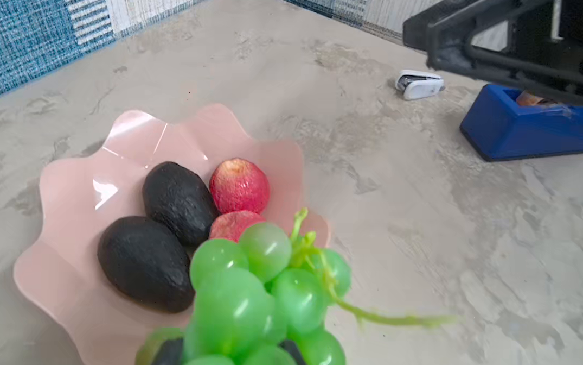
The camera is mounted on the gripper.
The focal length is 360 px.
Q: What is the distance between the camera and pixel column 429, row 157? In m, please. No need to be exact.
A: Around 0.48m.
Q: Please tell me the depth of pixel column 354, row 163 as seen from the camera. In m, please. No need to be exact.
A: Around 0.46m.
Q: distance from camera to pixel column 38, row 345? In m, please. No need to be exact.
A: Around 0.27m.
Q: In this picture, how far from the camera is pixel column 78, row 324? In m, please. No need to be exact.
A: Around 0.25m.
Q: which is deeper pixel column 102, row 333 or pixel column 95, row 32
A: Pixel column 95, row 32.
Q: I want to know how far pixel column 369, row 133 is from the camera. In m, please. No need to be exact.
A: Around 0.49m.
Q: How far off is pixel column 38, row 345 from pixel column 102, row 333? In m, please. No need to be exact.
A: Around 0.08m.
